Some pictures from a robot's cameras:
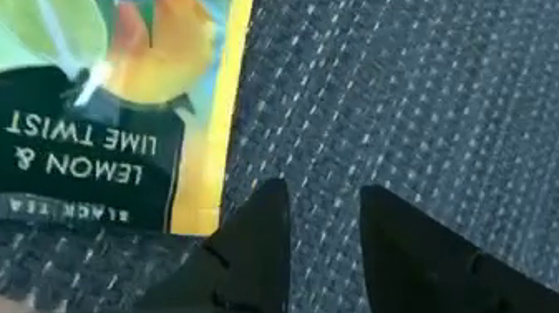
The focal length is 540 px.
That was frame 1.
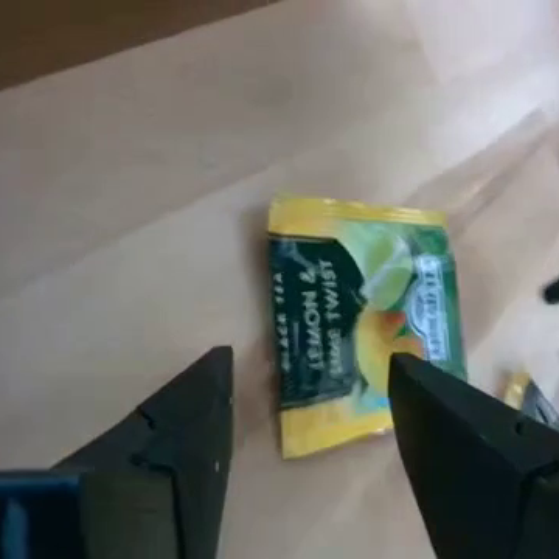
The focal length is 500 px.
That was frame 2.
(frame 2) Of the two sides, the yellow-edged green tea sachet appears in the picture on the right.
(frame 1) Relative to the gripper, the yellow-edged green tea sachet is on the left.
